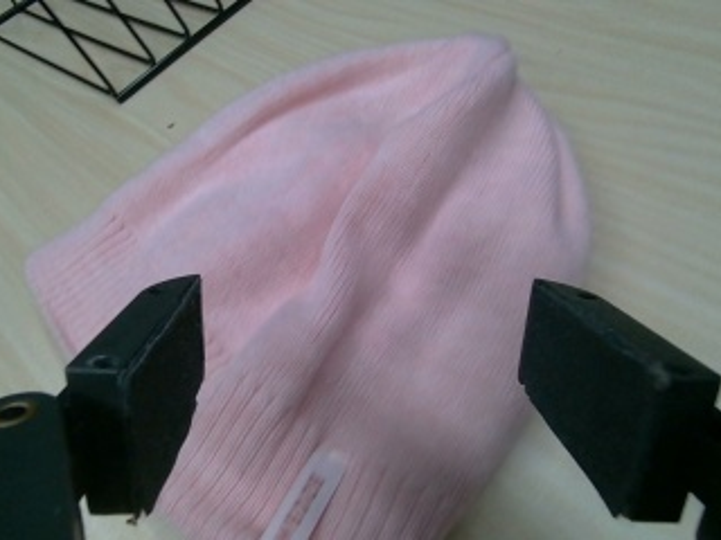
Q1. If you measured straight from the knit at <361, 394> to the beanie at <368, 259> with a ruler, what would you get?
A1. roughly 1.8 inches

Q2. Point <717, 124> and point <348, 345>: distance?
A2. approx 7.4 inches

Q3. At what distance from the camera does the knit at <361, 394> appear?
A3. Depth: 6.1 inches.

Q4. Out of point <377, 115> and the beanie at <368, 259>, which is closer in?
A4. Closer: the beanie at <368, 259>

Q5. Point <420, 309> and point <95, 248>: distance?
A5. About 5.5 inches, straight-line.

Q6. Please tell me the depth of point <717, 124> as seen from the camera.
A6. Approximately 8.7 inches.

